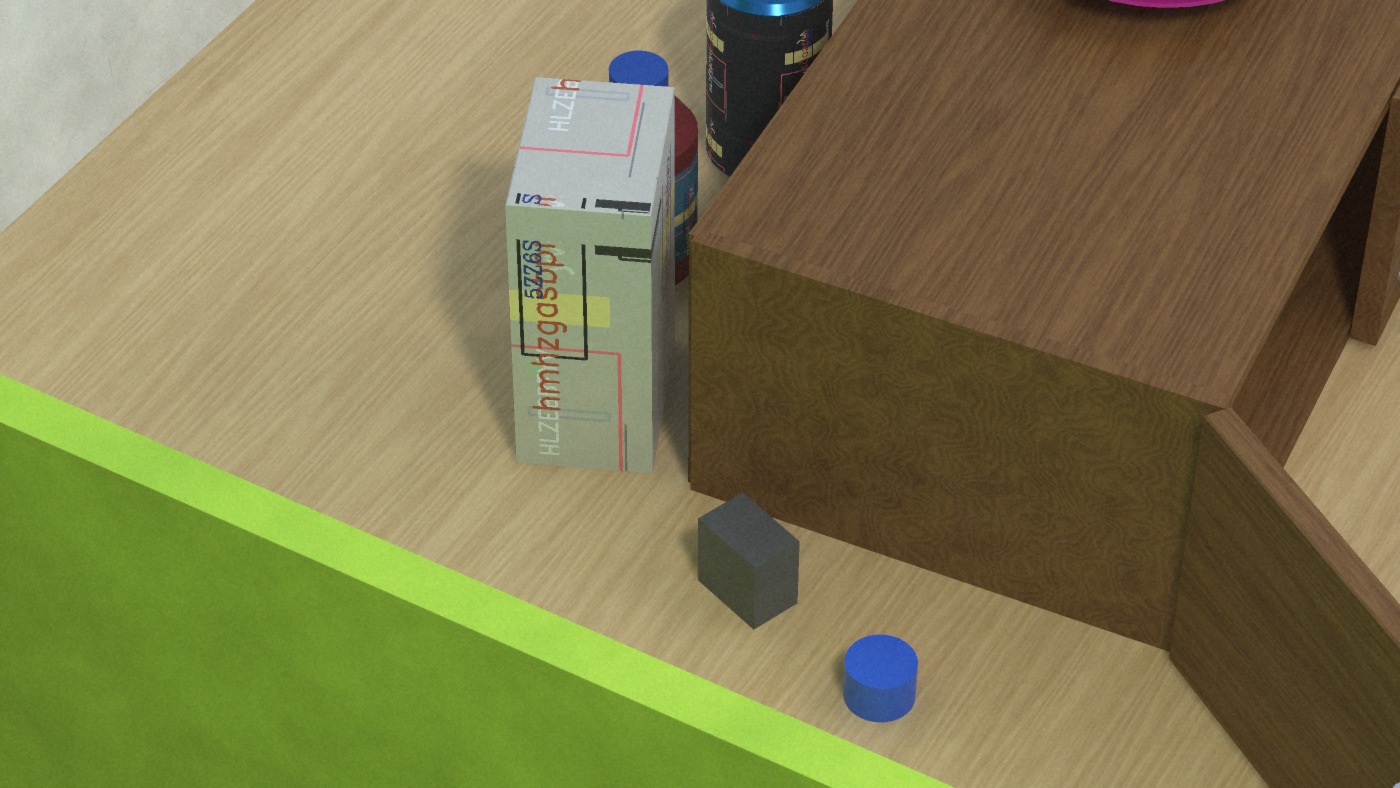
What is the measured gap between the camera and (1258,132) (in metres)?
1.707

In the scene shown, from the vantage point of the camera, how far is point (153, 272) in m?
1.874

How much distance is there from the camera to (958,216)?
5.451ft

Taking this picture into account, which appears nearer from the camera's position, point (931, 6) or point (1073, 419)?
point (1073, 419)

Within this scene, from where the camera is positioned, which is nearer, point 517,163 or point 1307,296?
point 517,163

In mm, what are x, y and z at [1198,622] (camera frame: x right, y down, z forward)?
(227, 104, 1635)

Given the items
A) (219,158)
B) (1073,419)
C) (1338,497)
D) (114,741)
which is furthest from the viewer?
(219,158)

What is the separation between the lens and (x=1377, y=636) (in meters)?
1.483

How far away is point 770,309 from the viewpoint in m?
1.654

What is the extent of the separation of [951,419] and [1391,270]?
288 mm

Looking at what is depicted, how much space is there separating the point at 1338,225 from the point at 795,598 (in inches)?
15.54

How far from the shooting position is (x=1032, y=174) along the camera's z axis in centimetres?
168.4

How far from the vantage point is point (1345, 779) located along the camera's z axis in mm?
1548

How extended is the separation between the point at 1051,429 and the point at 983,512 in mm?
72

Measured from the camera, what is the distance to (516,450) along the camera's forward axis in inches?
69.52

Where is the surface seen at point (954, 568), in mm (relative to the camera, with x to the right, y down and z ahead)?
(122, 83, 1712)

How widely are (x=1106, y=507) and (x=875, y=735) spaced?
0.488 ft
